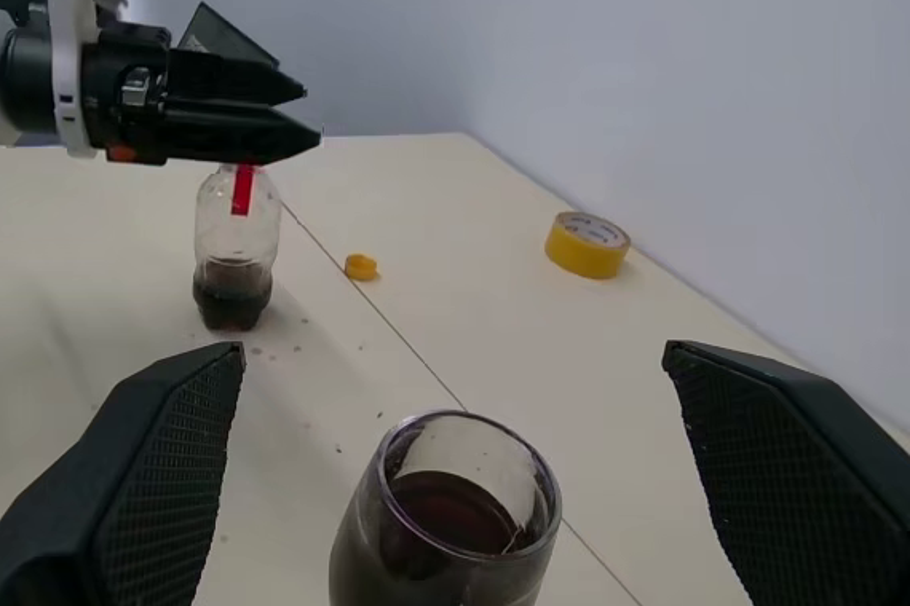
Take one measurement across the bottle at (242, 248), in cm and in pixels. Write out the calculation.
Real size ≈ 6.2 cm
Edge pixels: (193, 246), (276, 250)
Size in pixels = √((276 − 193)² + (250 − 246)²) = 83 px
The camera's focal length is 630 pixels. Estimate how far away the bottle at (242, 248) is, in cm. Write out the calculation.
Depth = focal length × real size ÷ size in pixels = 630 × 6.2 ÷ 83 = 47.1 cm
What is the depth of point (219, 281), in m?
0.472
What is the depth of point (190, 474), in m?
0.079
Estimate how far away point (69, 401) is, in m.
0.401
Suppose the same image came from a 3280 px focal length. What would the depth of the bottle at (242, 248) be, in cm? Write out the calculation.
Depth = focal length × real size ÷ size in pixels = 3280 × 6.2 ÷ 83 = 245.0 cm
